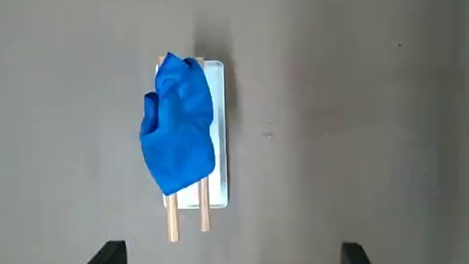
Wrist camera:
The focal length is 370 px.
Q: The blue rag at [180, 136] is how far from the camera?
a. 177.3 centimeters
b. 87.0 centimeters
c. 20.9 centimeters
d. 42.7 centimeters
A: d
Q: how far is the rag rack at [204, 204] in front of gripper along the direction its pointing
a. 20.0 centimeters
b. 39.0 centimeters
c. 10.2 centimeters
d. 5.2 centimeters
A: b
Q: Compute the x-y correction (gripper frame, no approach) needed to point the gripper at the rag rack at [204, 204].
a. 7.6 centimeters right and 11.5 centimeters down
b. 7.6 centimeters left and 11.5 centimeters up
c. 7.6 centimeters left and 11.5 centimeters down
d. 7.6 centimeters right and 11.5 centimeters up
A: c
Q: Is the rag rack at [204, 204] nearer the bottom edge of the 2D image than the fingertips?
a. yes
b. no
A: b
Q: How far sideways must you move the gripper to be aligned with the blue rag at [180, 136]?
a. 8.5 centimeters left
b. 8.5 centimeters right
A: a
